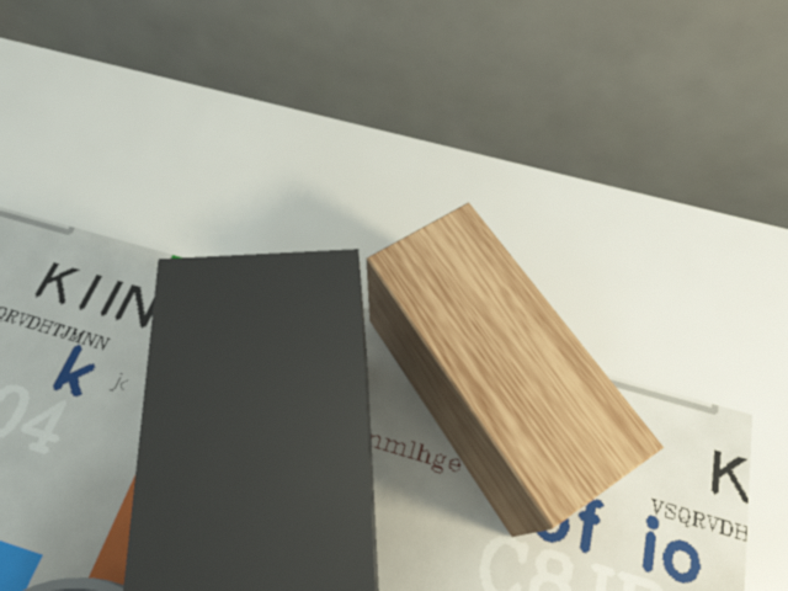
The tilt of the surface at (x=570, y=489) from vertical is 90 deg.
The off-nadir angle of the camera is 24 deg.
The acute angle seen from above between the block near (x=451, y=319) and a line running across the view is 58 deg.
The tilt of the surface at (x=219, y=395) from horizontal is 0 deg.
